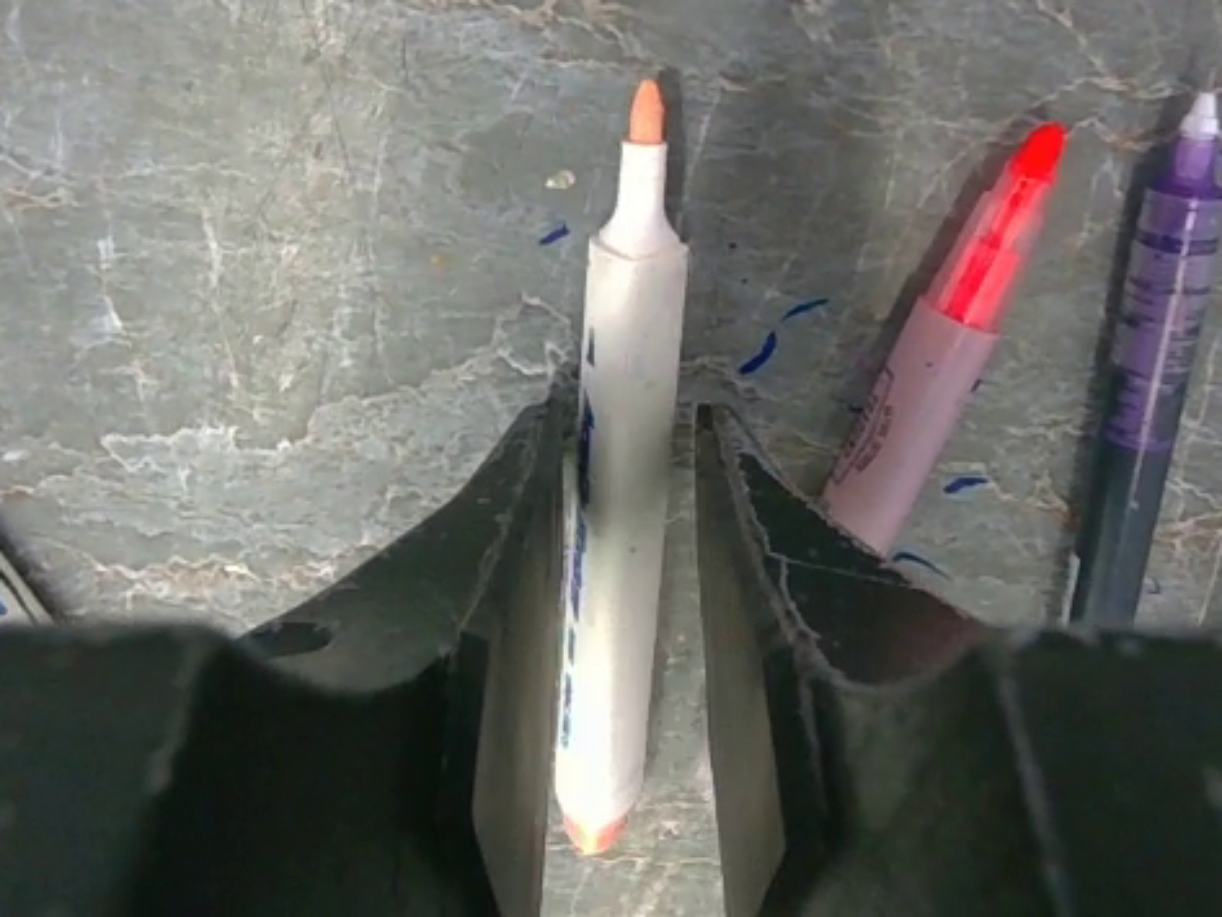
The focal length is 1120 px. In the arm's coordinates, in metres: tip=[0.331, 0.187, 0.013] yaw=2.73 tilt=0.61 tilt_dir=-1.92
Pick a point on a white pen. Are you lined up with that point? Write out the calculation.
White pen: pixel (636, 251)
Going straight down, the gripper lands at: (630, 426)
Error right in the image ≈ 0.002 m
Error up in the image ≈ 0.025 m
Image right, in the arm's axes = (cos(yaw), sin(yaw)) = (cos(2.73), sin(2.73)) = (-0.916, 0.400)
Image up, in the arm's axes = (-sin(yaw), cos(yaw)) = (-0.400, -0.916)
Move = error right × image right + error up × image up = 0.002 × (-0.916, 0.400) + 0.025 × (-0.400, -0.916) = (-0.012, -0.022) m
Goal = tip + move = (0.331, 0.187) + (-0.012, -0.022) = (0.319, 0.165) m
Length of the move = √((-0.012)² + (-0.022)²) = 0.025 m
Lined up (within 0.02 m)? 0.025 ≥ 0.02, so no
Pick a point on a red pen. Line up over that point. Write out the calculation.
Red pen: pixel (949, 337)
Going straight down, the gripper lands at: (630, 426)
Error right in the image ≈ 0.040 m
Error up in the image ≈ 0.015 m
Image right, in the arm's axes = (cos(yaw), sin(yaw)) = (cos(2.73), sin(2.73)) = (-0.916, 0.400)
Image up, in the arm's axes = (-sin(yaw), cos(yaw)) = (-0.400, -0.916)
Move = error right × image right + error up × image up = 0.040 × (-0.916, 0.400) + 0.015 × (-0.400, -0.916) = (-0.043, 0.002) m
Goal = tip + move = (0.331, 0.187) + (-0.043, 0.002) = (0.288, 0.189) m
Length of the move = √((-0.043)² + 0.002²) = 0.043 m
Lined up before moving (within 0.02 m)? 0.043 ≥ 0.02, so no
